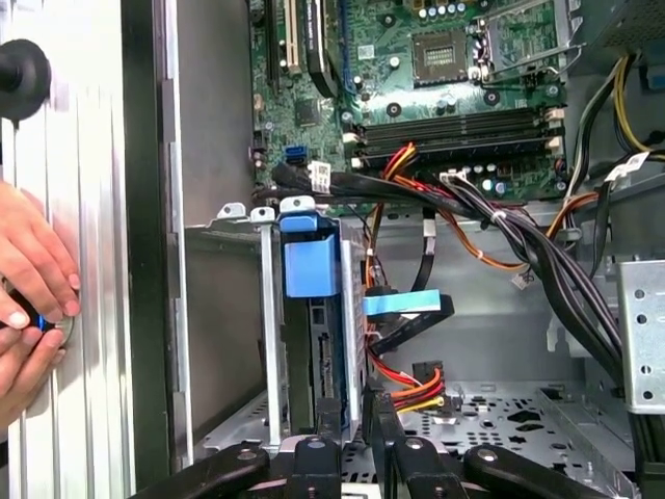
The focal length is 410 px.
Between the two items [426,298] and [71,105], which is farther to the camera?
[71,105]

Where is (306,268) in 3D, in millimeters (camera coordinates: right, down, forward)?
(-12, 7, 196)

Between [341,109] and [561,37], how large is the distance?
165 millimetres

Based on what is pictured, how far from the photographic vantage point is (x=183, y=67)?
0.25 m

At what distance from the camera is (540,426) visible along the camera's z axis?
0.838 feet

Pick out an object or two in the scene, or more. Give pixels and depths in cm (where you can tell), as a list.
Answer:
- blue-ended flat wire (404,306)
- blue carrier handle (311,264): 19.6 cm

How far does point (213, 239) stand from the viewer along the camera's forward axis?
27.8 cm

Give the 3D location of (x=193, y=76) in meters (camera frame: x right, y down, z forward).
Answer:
(-0.088, -0.114, 0.264)

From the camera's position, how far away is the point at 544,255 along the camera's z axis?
22.9 centimetres

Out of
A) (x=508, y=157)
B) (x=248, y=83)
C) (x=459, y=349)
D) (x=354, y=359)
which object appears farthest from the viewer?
(x=248, y=83)

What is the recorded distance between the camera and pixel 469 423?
0.883 feet

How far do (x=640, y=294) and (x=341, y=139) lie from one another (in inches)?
9.31

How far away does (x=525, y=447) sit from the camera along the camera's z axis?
23.0 cm

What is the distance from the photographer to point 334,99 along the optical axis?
1.114 feet

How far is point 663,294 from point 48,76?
53.1 centimetres

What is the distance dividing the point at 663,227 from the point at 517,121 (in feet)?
0.46

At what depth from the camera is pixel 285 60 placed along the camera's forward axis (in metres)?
0.34

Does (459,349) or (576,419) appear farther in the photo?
(459,349)
